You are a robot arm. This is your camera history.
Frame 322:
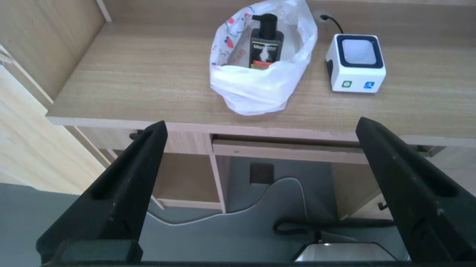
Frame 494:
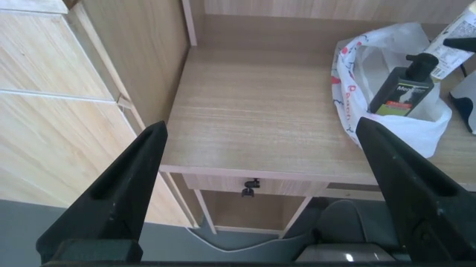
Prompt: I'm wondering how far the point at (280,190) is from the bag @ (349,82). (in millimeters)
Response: 246

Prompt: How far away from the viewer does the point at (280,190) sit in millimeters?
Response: 511

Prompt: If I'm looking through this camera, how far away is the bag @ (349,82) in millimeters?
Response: 426

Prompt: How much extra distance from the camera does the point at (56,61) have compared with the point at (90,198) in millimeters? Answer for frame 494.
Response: 217

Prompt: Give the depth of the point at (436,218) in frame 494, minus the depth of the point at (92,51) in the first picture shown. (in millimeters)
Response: -504

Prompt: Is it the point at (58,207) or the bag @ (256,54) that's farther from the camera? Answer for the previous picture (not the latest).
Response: point at (58,207)

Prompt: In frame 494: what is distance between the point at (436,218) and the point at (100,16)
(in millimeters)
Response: 343

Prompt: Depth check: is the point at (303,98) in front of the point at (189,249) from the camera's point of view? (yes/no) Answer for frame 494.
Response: yes

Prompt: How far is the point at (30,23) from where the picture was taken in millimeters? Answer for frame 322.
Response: 459

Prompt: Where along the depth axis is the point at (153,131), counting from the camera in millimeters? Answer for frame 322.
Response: 117

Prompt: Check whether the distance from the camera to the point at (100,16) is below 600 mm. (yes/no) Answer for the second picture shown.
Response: yes

